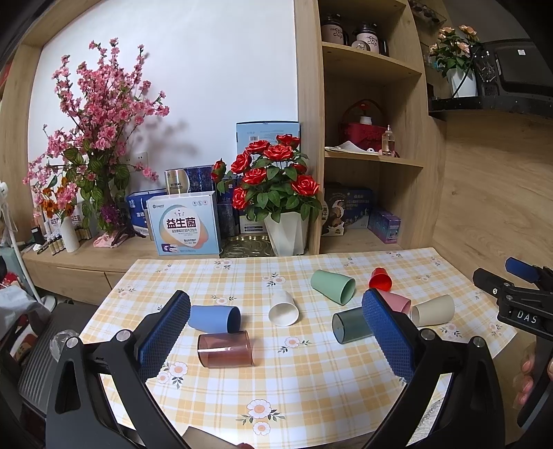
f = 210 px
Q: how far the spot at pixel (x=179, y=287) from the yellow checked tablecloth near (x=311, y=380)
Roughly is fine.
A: Around 0.44 m.
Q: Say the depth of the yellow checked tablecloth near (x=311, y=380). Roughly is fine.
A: Around 0.31 m.
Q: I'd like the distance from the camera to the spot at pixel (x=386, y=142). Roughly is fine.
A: Around 0.69 m.
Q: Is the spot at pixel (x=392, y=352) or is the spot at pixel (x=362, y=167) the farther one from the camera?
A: The spot at pixel (x=362, y=167).
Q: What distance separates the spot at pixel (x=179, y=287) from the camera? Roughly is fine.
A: Around 0.56 m.
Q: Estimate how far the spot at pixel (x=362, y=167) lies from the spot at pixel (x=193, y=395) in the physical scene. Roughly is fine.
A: Around 1.09 m.
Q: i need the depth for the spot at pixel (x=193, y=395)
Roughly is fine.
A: Around 0.26 m.
